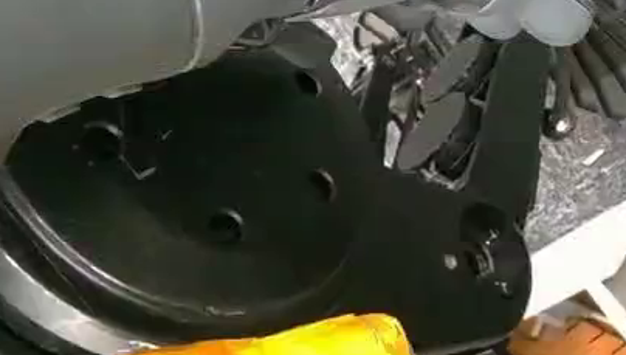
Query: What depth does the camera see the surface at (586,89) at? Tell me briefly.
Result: 10 in, roughly.
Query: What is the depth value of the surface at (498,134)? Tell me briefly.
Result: Its depth is about 6 in.
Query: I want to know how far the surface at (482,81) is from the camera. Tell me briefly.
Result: Somewhere near 7 in.
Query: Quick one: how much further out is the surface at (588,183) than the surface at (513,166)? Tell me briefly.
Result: By about 4 in.
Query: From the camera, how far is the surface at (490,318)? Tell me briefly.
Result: I'd estimate 5 in.
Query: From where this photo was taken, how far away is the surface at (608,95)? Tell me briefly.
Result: Looks like 9 in.
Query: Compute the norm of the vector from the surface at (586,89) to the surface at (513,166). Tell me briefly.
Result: The distance is about 4 in.
